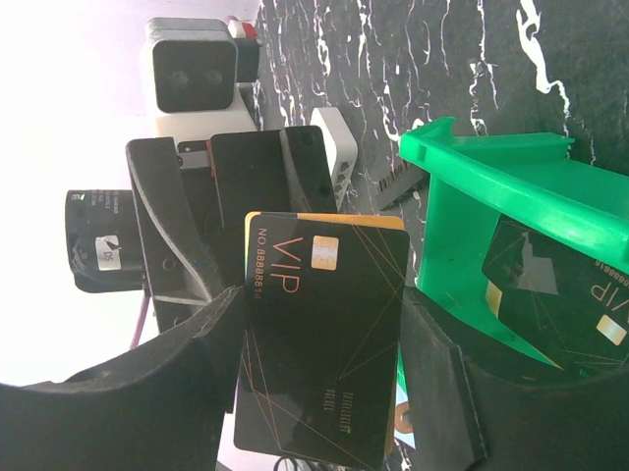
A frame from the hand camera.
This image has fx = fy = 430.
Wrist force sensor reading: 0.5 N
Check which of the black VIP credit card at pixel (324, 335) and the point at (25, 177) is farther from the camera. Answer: The point at (25, 177)
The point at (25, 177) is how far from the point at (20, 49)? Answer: 0.253 m
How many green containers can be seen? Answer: There is one green container.
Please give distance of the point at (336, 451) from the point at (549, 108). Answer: 0.178 m
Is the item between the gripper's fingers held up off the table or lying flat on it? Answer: It is held up between the fingers.
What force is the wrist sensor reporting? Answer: 0.5 N
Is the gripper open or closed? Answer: Closed on an object
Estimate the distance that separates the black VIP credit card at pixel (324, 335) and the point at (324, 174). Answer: 0.105 m
